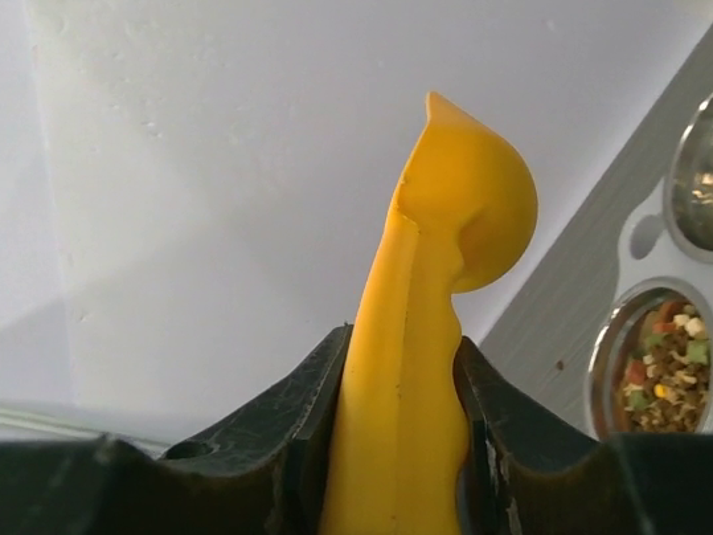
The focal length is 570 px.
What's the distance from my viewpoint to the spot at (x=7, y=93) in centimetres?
Roughly 63.9 centimeters.
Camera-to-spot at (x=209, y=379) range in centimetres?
Roughly 99.9 centimeters.
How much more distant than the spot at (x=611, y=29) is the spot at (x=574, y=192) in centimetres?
Roughly 12.1 centimeters.
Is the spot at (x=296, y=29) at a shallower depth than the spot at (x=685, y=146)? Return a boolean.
False
